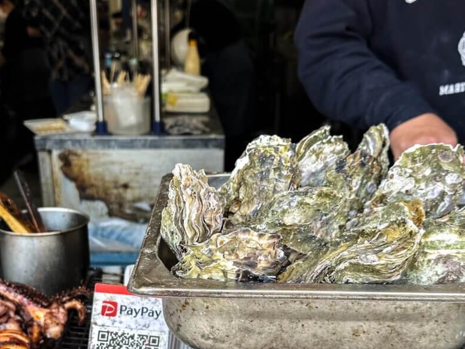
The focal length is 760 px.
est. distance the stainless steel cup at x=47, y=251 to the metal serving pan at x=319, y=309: 0.448 m
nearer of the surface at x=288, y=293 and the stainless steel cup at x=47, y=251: the surface at x=288, y=293
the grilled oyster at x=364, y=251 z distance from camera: 0.616 m
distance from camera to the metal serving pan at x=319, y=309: 0.622 m
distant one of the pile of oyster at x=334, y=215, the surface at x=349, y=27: the surface at x=349, y=27
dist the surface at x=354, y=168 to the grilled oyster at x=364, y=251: 0.179 m
